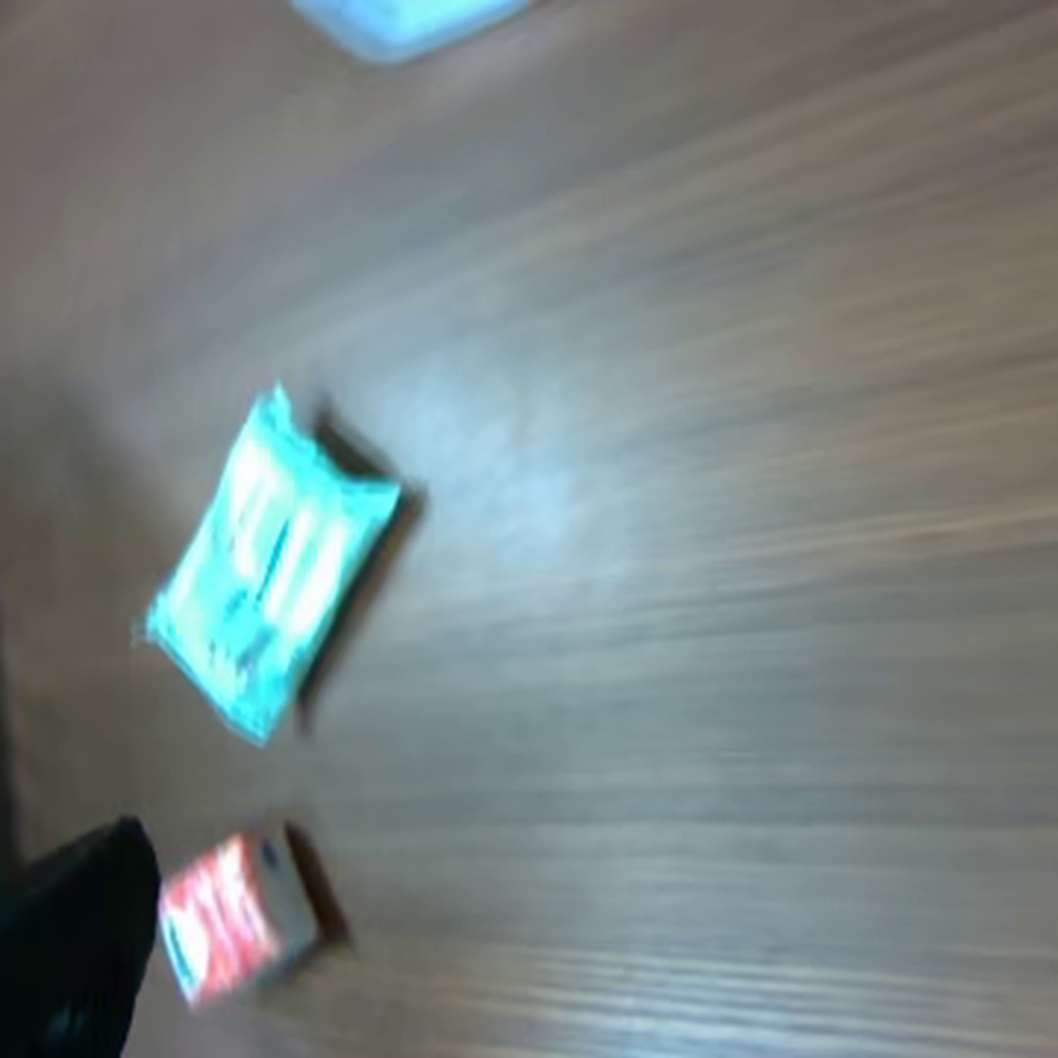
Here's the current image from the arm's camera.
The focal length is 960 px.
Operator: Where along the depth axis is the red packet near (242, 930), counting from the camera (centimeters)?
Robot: Somewhere near 40.6 centimeters.
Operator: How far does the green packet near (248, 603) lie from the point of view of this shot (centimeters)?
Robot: Looks like 40.4 centimeters.
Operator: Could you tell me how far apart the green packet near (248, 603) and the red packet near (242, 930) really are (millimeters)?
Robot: Roughly 140 millimeters.
